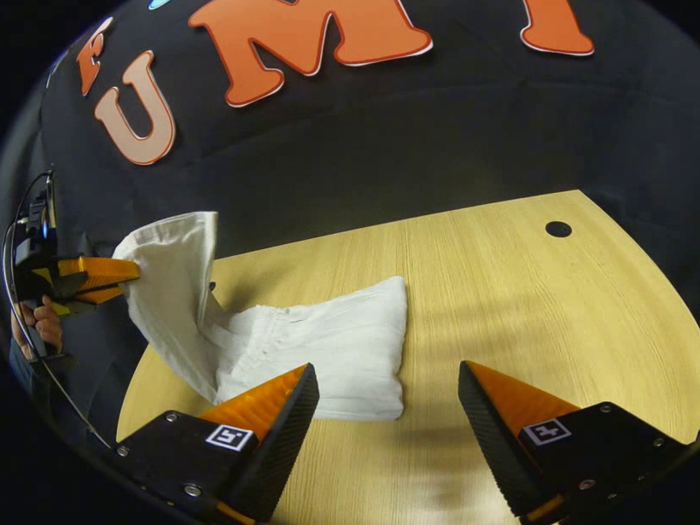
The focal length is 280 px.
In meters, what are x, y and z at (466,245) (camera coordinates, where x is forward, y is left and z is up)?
(0.449, -0.205, 0.033)

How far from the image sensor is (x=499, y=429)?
71mm

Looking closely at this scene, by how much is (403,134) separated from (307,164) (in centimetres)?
18.3

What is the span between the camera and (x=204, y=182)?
51.0 centimetres

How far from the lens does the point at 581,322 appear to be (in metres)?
0.258

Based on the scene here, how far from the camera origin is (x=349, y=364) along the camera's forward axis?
0.322m

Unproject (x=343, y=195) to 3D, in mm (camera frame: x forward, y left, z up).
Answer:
(524, 14, 149)

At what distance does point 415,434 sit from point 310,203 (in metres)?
0.490

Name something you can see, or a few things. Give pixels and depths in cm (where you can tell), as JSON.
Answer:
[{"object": "crumpled white cotton trousers", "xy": [310, 347]}, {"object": "worktop", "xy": [516, 296], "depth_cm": 33.6}]

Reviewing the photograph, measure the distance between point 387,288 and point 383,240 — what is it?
0.540 feet

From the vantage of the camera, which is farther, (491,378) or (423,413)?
(423,413)

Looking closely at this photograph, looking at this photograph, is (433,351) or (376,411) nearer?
(376,411)

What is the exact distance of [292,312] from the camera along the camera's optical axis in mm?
448

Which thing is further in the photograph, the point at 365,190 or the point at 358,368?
the point at 365,190

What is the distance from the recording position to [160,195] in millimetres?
541

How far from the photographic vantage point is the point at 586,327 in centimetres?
24.9

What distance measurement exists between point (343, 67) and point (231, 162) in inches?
11.51

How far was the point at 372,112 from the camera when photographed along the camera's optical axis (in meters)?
0.381
